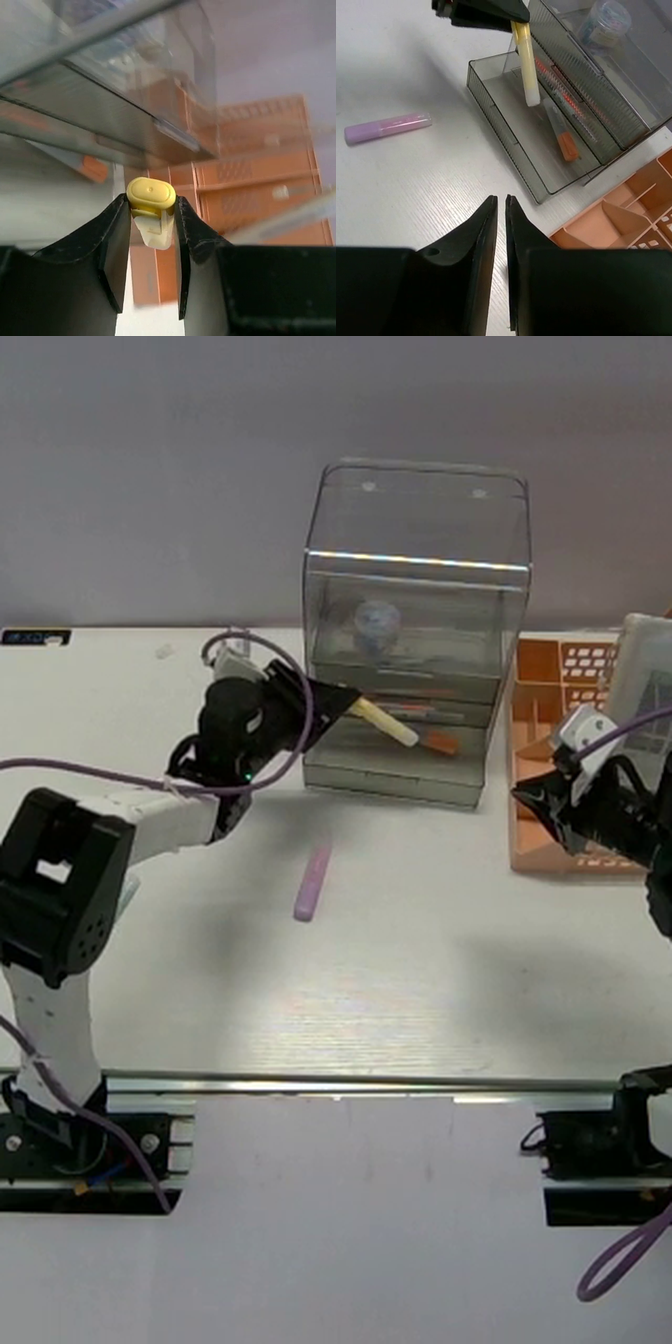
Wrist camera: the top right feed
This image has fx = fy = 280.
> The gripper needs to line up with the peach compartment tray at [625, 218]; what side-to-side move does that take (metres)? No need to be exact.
0.16 m right, approximately.
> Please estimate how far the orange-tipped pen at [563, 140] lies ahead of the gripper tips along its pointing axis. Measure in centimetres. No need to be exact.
24 cm from the fingertips.
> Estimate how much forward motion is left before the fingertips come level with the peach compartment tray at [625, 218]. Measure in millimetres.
I'd say 105 mm.
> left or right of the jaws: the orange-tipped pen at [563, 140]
right
